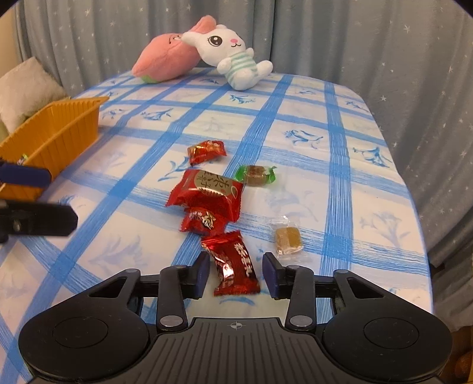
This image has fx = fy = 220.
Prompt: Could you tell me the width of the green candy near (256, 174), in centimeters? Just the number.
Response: 2.3

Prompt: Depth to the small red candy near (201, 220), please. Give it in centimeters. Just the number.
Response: 18.0

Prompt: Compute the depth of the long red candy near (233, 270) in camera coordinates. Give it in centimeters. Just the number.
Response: 15.3

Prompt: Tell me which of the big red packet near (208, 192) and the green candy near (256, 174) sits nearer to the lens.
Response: big red packet

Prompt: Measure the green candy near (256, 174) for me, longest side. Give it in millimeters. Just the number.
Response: 43

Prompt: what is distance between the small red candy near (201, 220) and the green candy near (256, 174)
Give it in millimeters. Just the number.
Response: 80

